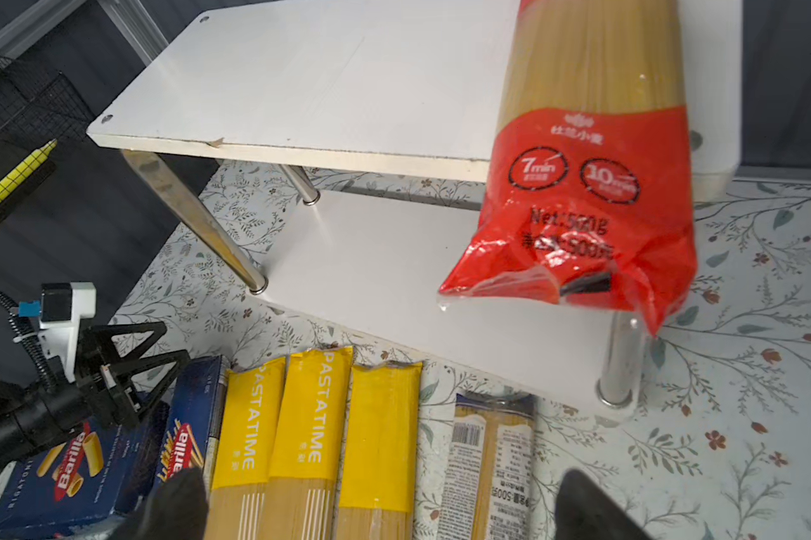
The red bag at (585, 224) lies ahead of the gripper tips, along the gripper axis, by 2.6 in.
The gripper, to aim squarely at the red bag, must move in the image up.
The left/right displacement of the red bag relative to the tool tip is 2.7 in to the right.
